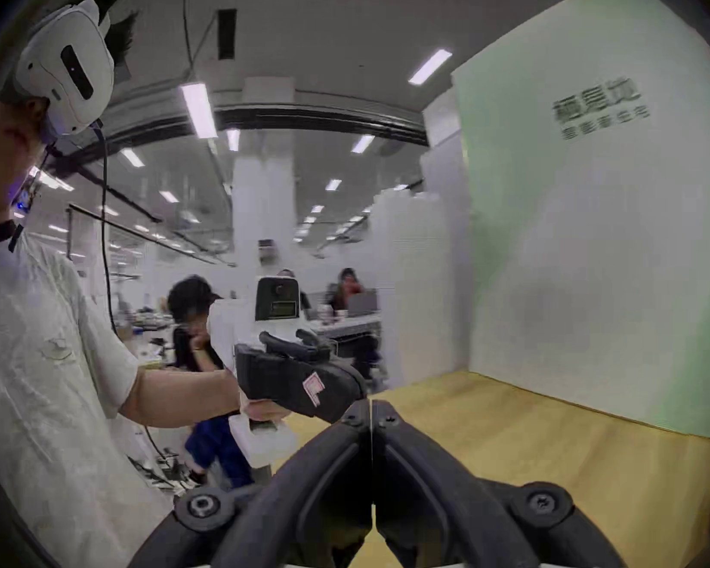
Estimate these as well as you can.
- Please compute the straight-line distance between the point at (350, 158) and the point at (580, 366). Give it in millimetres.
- 5246 millimetres
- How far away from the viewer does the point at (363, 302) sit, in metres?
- 2.150 metres
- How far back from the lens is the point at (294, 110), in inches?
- 126.9 inches
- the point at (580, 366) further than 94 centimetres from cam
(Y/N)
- N
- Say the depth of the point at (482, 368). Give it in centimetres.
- 75.5 centimetres
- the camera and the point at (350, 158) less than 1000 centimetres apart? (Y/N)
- Y
